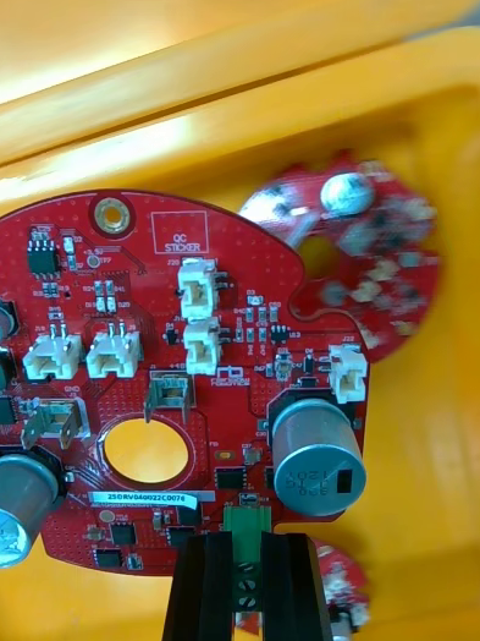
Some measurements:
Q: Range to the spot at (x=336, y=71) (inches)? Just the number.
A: 5.3
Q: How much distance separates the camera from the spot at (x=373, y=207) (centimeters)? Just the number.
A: 19.8
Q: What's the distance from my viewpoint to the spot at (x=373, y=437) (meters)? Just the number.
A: 0.240
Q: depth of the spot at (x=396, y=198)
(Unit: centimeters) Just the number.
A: 19.7
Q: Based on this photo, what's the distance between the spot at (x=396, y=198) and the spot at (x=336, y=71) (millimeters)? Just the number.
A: 76
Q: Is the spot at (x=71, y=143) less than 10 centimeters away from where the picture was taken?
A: no
